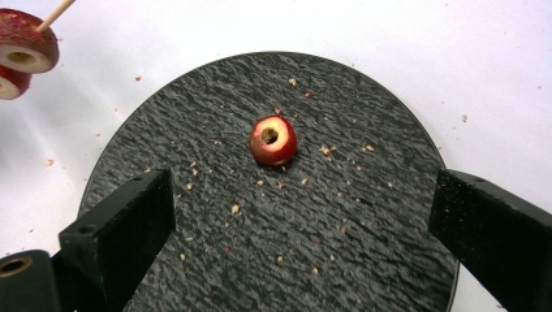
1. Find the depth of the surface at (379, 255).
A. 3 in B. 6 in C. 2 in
B.
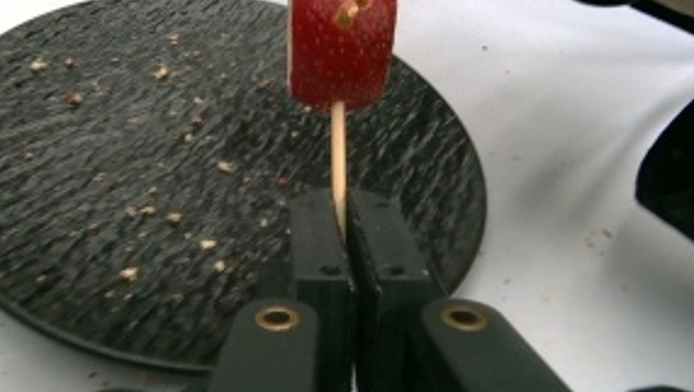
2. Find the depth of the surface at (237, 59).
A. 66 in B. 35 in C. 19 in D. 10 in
D.
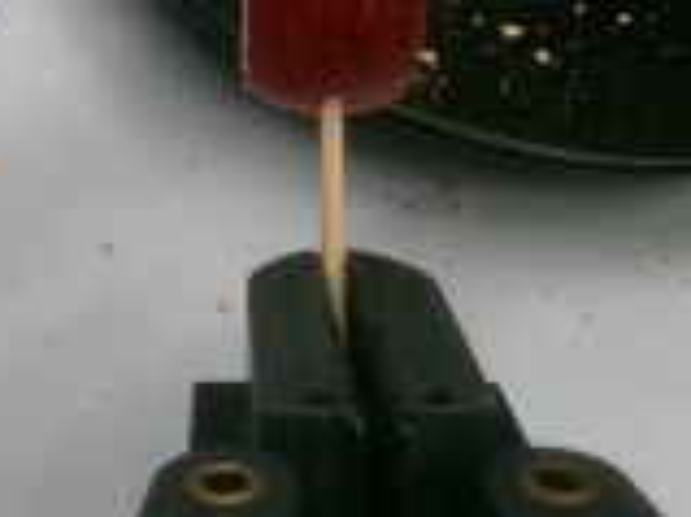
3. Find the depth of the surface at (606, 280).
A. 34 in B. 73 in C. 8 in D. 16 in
C.
